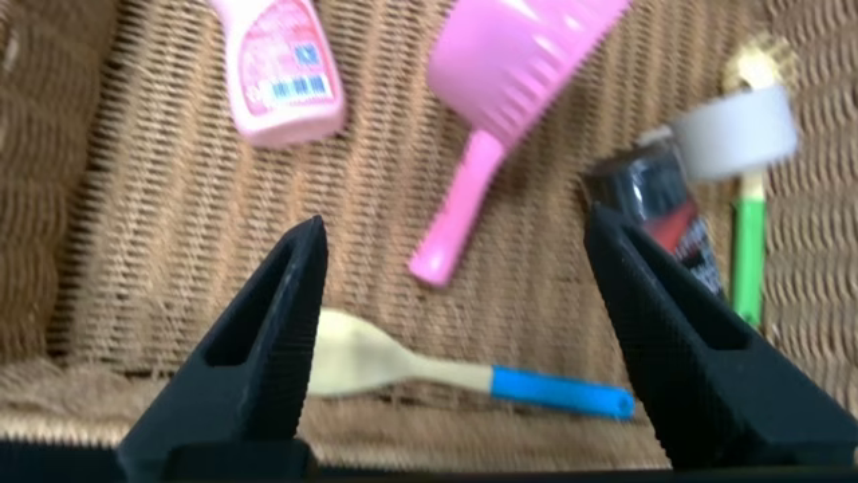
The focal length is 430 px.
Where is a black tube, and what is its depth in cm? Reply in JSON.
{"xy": [660, 201], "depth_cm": 20.6}
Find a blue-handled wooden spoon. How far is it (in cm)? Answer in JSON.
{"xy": [443, 379], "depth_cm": 20.9}
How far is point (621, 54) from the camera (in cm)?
26.7
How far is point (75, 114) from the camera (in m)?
0.200
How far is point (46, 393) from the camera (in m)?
0.164
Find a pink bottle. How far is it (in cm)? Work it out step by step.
Position in the image: (279, 67)
Opposite edges: (226, 77), (331, 56)
Apparent span = √((331 - 226)² + (77 - 56)²) = 107 px
Physical span ≈ 5.0 cm
Distance = focal length × physical span / apparent span = 430 × 5.0 / 107 = 20.1 cm
